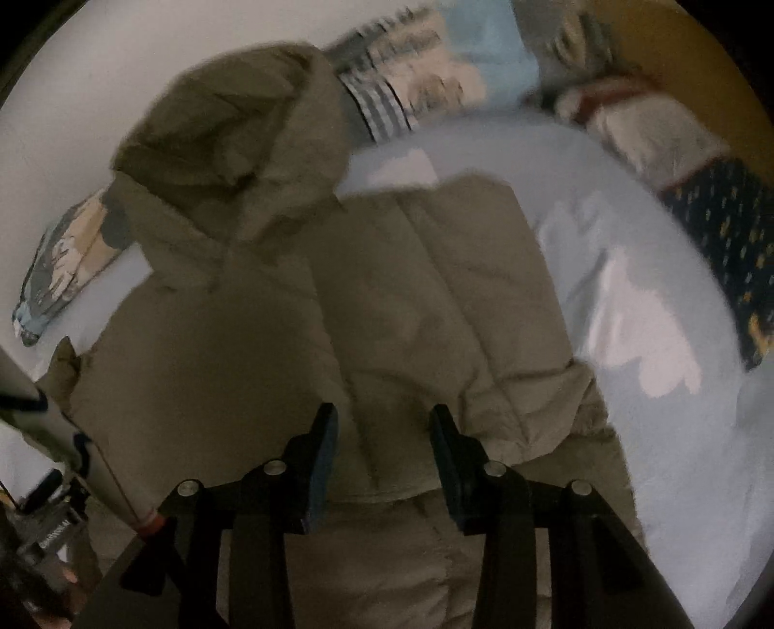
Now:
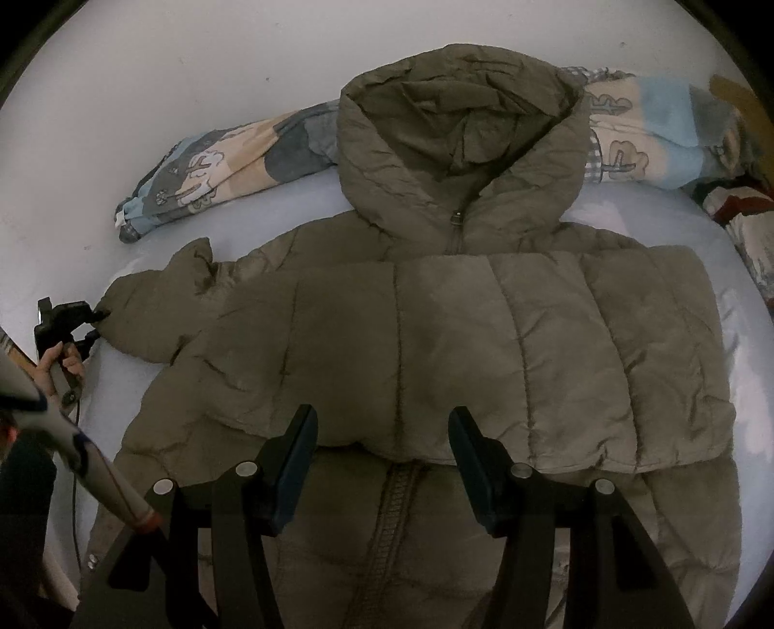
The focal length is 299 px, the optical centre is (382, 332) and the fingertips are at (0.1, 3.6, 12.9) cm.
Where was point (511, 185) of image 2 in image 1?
[263, 190]
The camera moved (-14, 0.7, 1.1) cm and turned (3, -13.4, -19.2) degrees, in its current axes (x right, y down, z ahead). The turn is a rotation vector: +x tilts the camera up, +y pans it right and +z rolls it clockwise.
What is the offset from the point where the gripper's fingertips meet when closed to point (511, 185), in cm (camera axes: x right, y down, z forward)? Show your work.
In image 1: (263, 190)
Lens distortion: too large to triangulate
Estimated depth ~ 26.0 cm
Right of the camera ~ 13.4 cm
Down from the camera ~ -15.2 cm
From the fingertips = (right, down, depth) - fingertips = (13.4, -15.2, 26.0) - (0.1, 3.6, 12.9) = (13.3, -18.8, 13.1) cm
Between the fingers? no
